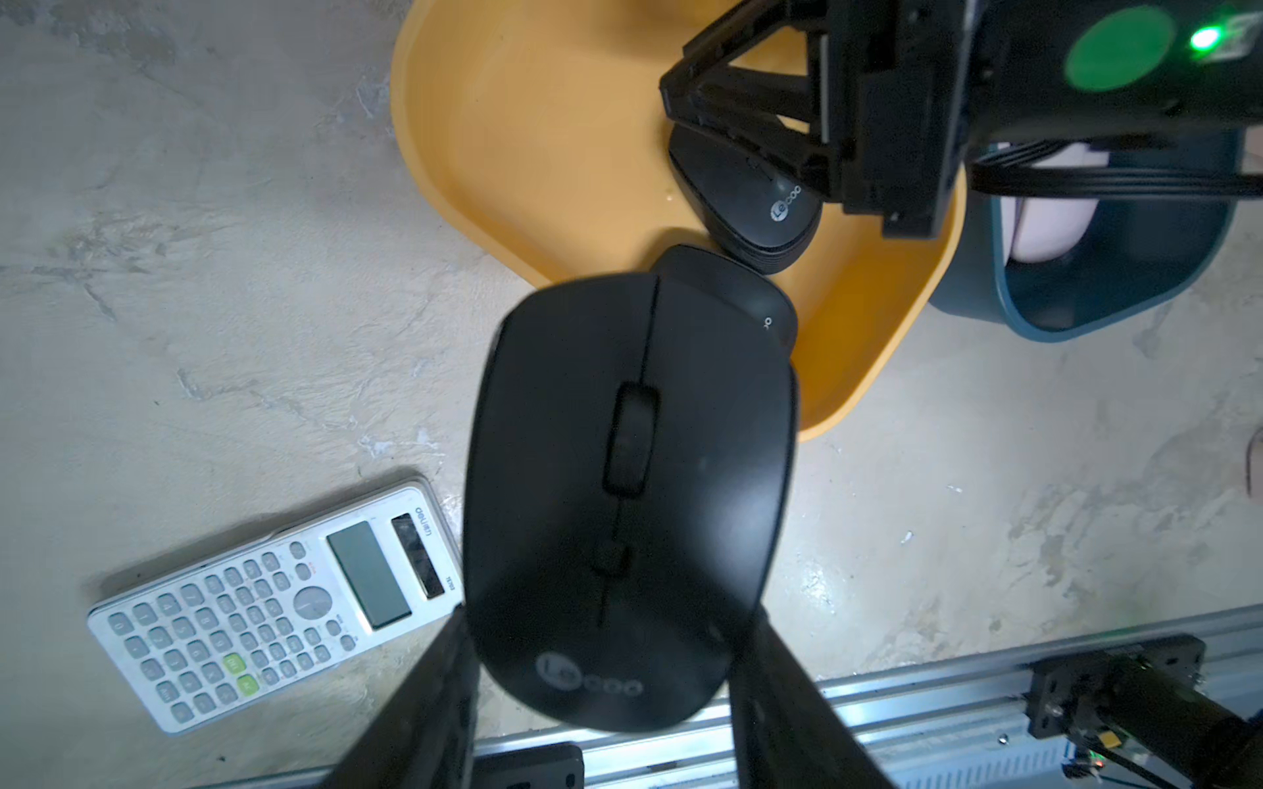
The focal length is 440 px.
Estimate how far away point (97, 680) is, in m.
0.231
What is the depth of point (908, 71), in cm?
10.6
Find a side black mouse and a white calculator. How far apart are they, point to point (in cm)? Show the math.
Side black mouse: at (572, 612), depth ≈ 7.5 cm
White calculator: at (243, 622), depth ≈ 22.6 cm
Offset across the image ≈ 19.8 cm
Depth offset = 22.6 - 7.5 = 15.1 cm
Straight-line distance = sqrt(offset across the image^2 + depth offset^2) = sqrt(19.8^2 + 15.1^2) = 24.9 cm
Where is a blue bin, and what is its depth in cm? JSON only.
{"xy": [1107, 291], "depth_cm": 26.4}
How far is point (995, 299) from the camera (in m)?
0.234
